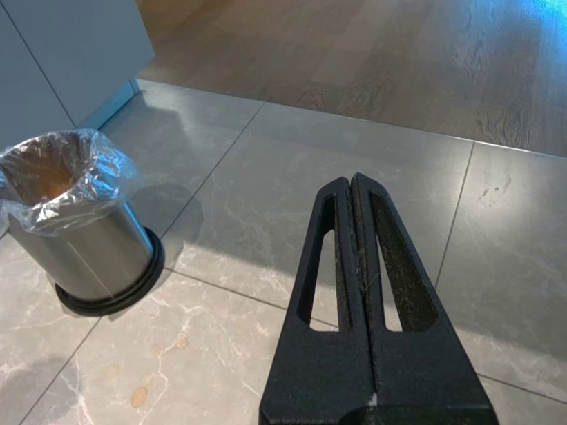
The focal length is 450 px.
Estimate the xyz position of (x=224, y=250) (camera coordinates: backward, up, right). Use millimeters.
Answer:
(-963, -80, -124)

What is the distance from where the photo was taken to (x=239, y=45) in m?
1.521

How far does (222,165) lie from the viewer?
1.135 meters

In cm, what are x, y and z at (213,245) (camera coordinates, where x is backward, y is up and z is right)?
(-97.5, -7.0, -15.0)

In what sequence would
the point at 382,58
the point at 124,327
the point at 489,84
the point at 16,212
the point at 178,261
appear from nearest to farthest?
the point at 16,212
the point at 124,327
the point at 178,261
the point at 489,84
the point at 382,58

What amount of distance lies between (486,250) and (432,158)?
283mm

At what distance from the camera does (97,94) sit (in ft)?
3.903

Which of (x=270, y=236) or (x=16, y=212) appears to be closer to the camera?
(x=16, y=212)

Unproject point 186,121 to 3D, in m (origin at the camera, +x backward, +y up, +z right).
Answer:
(-1.274, 0.260, -0.272)

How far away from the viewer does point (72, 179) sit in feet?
2.788

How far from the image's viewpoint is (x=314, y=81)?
1330 mm

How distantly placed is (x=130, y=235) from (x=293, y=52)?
34.62 inches

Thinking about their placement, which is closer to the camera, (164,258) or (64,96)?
(164,258)

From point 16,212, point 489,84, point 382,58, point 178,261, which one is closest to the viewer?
point 16,212

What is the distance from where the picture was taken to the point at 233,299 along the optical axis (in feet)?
2.894

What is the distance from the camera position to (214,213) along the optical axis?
3.393 feet

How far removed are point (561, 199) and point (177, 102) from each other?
3.469ft

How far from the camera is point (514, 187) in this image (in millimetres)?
967

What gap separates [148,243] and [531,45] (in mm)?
1269

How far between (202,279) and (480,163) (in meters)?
0.694

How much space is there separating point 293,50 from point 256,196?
65.1 centimetres

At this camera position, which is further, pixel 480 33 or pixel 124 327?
pixel 480 33

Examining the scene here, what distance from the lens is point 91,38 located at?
1.129 metres
